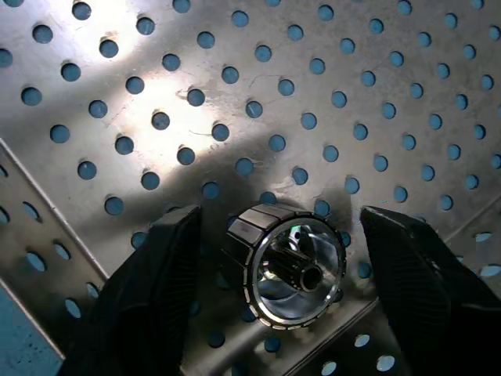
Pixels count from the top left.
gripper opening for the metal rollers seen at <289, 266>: 34mm
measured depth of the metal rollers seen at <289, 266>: 91mm
